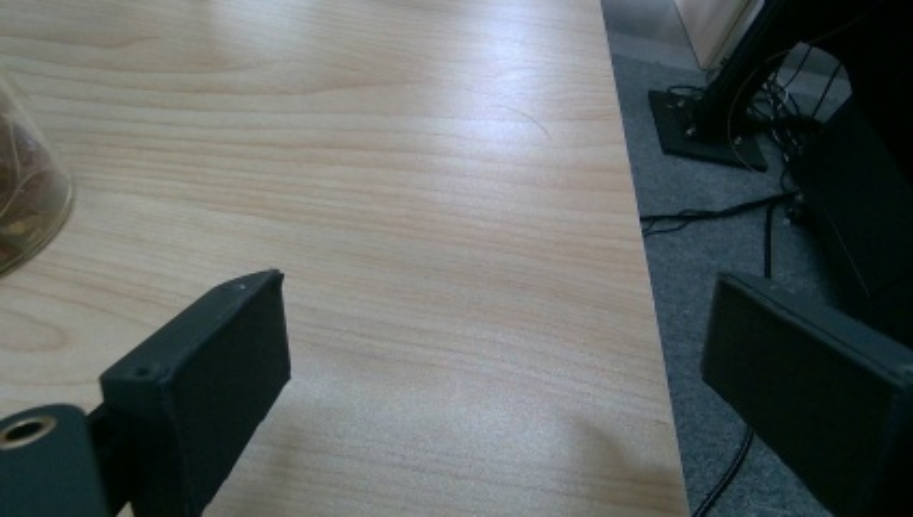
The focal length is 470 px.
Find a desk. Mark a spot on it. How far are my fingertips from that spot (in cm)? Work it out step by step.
Where the fingertips would meet: pixel (492, 285), depth ≈ 11.2 cm
Desk: pixel (431, 216), depth ≈ 14.9 cm
Ahead = object depth - fingertip depth = 14.9 - 11.2 = 3.7 cm
Right of the fingertips ≈ -1.6 cm
Down from the fingertips ≈ -2.0 cm
Total distance = √(ahead² + right² + down²) = √(3.7² + (-1.6)² + (-2.0)²) = 4.5 cm
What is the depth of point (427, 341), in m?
0.122
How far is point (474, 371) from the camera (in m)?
0.118
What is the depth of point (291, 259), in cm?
13.2
